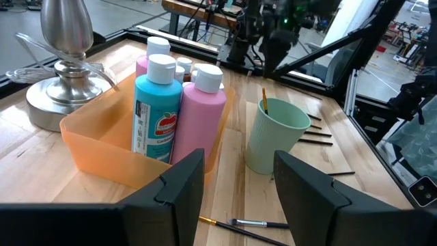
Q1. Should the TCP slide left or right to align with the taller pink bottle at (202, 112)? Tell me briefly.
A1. From what I can see, left.

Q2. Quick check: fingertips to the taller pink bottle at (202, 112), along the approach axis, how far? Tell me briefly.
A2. 0.126m from the fingertips.

